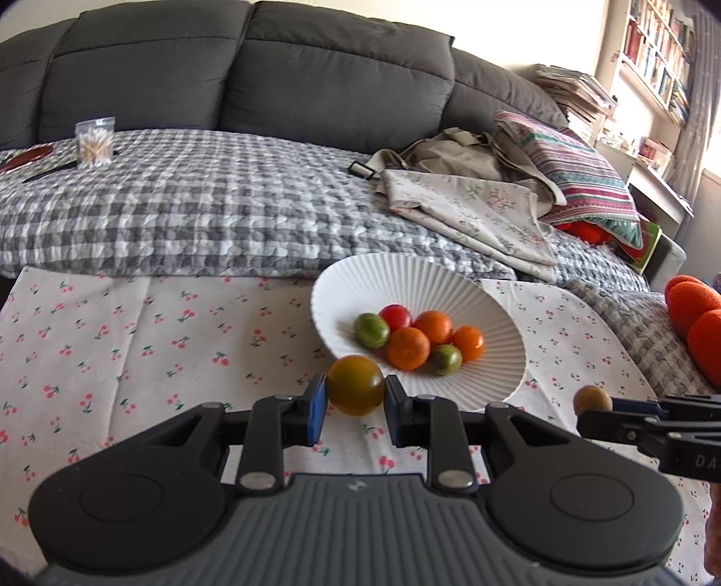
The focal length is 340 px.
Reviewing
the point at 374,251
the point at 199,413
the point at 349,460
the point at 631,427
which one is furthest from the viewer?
the point at 374,251

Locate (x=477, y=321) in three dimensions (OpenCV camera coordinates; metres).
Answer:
(0.133, 0.021, 0.349)

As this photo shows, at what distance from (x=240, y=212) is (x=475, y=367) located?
30.2 centimetres

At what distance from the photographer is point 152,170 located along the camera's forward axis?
1.263 feet

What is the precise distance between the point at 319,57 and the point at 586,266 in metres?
0.791

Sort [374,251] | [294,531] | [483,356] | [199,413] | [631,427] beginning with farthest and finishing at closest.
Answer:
[374,251]
[483,356]
[631,427]
[199,413]
[294,531]

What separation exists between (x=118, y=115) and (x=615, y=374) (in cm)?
111.4

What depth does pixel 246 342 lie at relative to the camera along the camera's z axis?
28.4cm

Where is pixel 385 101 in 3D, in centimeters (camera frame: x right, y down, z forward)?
(7.7, -50.9, 74.0)

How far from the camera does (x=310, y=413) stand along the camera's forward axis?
10.4cm

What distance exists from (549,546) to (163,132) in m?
0.836

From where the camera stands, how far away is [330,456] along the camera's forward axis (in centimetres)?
21.8

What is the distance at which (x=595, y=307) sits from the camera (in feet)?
1.436

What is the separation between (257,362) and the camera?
27.0 cm

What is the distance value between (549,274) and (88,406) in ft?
2.005

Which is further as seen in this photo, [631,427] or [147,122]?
[147,122]

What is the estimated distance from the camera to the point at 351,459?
220 mm

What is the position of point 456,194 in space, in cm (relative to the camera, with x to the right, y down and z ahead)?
(18.8, -20.3, 58.5)

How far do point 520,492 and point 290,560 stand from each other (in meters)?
0.043

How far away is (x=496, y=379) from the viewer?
0.276 metres

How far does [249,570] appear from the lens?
0.122ft

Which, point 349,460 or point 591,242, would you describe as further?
point 591,242

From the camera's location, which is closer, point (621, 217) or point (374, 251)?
point (374, 251)
